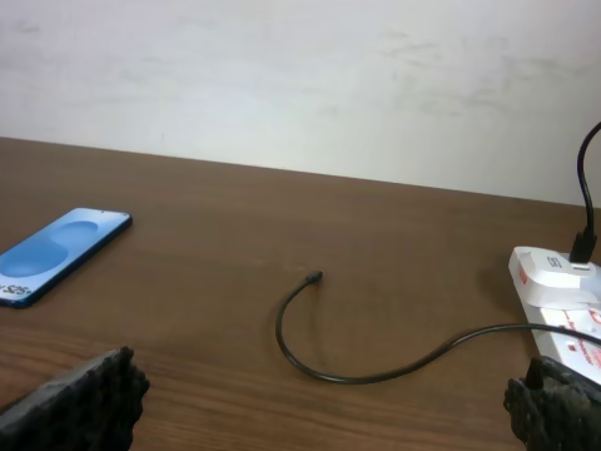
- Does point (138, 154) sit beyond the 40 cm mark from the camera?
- yep
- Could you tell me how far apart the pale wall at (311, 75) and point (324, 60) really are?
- around 2.8 cm
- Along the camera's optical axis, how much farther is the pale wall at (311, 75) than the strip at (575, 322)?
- around 25.3 cm
